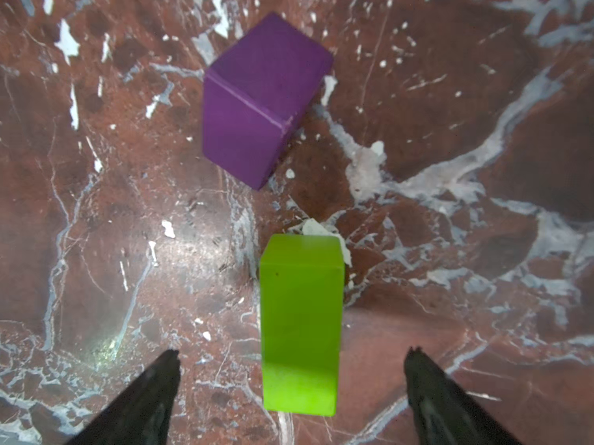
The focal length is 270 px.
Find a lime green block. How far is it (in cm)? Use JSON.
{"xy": [299, 325], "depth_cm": 9.6}
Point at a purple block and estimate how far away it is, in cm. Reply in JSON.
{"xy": [265, 95], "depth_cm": 8.2}
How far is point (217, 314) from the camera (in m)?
0.13
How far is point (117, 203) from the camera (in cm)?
12.5
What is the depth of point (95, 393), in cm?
15.6
